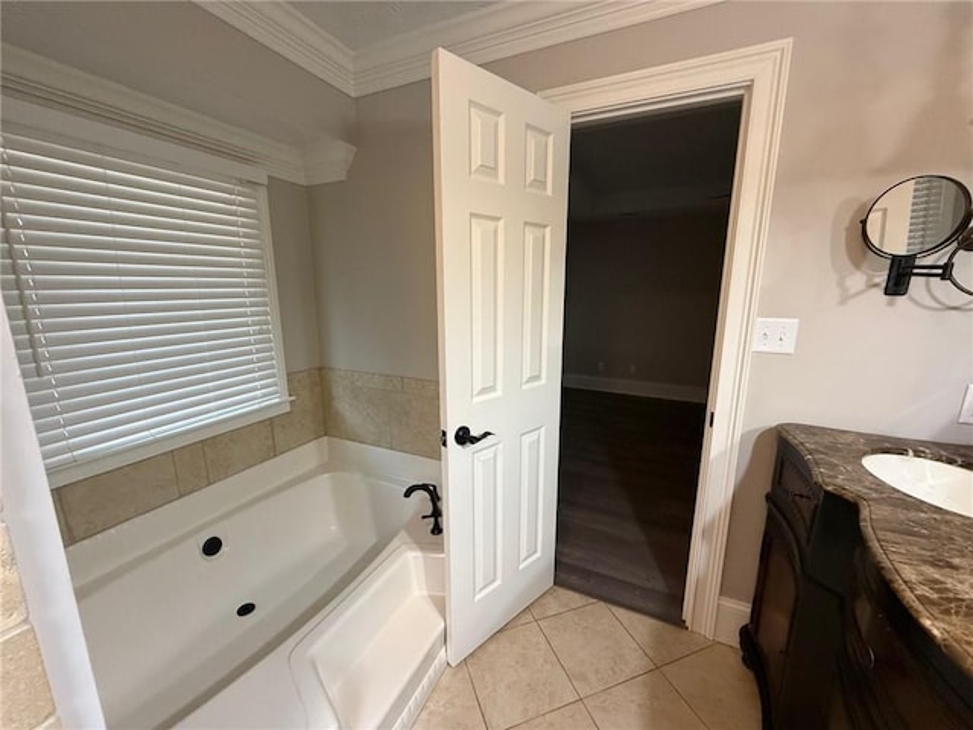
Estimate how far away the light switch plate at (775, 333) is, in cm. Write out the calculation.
Edges: (753, 336), (797, 336)
Physical size: about 14.6 cm
Size in pixels = 797 - 753 = 44 px
Focal length: about 410 px
Distance from the camera = focal length * physical size / size in pixels = 410 * 14.6 / 44 = 136.0 cm
